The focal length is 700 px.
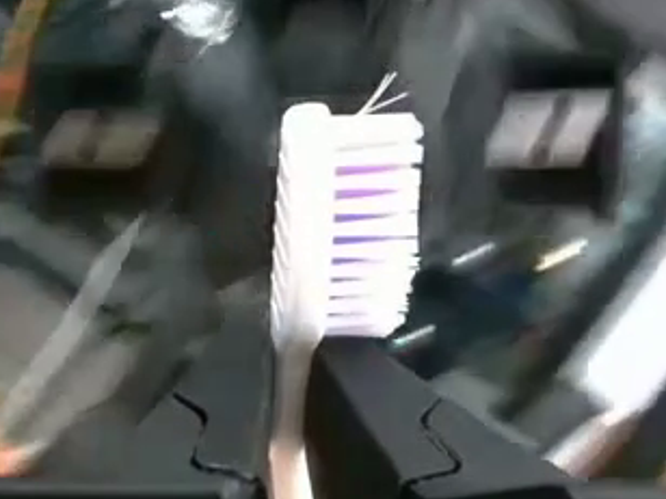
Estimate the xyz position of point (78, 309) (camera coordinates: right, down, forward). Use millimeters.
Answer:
(-376, 91, 994)

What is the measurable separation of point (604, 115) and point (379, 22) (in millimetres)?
76

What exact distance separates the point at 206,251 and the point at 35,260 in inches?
34.92

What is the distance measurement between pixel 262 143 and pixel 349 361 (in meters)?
0.128

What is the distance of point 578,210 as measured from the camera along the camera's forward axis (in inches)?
9.04

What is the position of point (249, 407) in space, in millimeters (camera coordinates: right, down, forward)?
(-9, 16, 72)

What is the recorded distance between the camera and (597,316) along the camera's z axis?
3.429 meters

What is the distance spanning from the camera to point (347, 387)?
7.8cm

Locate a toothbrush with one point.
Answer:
(344, 221)

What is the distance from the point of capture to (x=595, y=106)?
0.751 feet

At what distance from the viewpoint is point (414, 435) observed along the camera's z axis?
0.225ft

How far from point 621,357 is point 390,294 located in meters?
3.542

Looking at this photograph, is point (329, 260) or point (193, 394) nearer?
point (193, 394)

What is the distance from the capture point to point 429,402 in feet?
0.249

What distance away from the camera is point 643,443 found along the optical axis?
58.7 centimetres

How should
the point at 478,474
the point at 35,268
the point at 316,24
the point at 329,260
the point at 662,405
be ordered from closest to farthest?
the point at 478,474 < the point at 329,260 < the point at 316,24 < the point at 662,405 < the point at 35,268

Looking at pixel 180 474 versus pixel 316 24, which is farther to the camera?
pixel 316 24

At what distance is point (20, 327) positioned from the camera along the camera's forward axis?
9.017 ft
